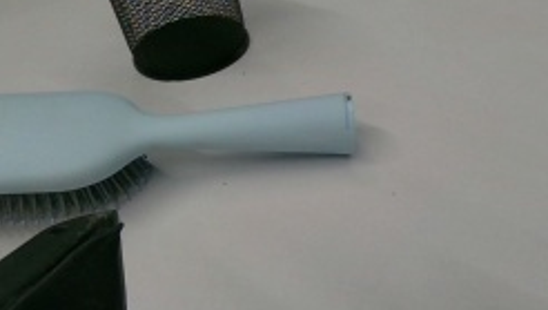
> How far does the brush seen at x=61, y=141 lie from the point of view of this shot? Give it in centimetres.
Estimated at 23.1 cm.
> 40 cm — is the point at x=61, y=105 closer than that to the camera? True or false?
true
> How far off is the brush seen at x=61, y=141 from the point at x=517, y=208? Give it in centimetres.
About 20.9 cm.
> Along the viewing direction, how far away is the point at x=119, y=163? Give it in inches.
Looks like 9.2 in.
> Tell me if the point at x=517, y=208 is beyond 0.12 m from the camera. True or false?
true
